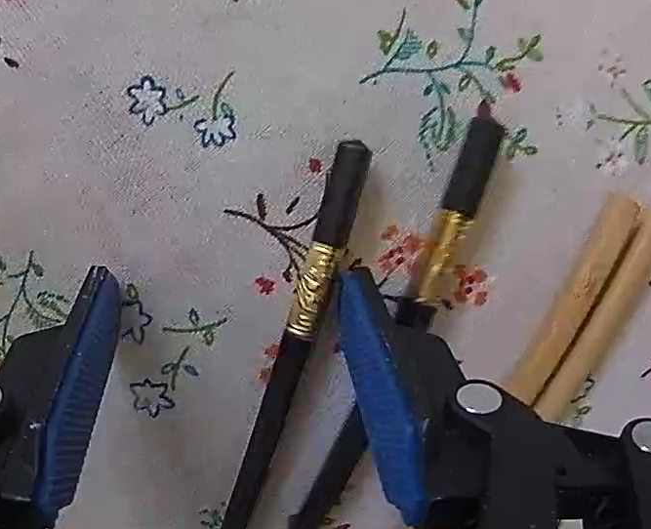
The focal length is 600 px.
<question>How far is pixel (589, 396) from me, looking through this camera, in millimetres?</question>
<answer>Depth: 148 millimetres.</answer>
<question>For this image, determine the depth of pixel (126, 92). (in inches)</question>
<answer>Somewhere near 4.6 inches.</answer>
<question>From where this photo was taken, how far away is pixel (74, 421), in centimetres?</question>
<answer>8.2 centimetres.</answer>
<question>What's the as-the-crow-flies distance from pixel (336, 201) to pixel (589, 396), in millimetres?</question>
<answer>I get 88 millimetres.</answer>
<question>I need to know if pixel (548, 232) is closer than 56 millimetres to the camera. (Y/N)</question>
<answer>N</answer>
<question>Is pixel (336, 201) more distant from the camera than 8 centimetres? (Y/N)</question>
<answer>Y</answer>
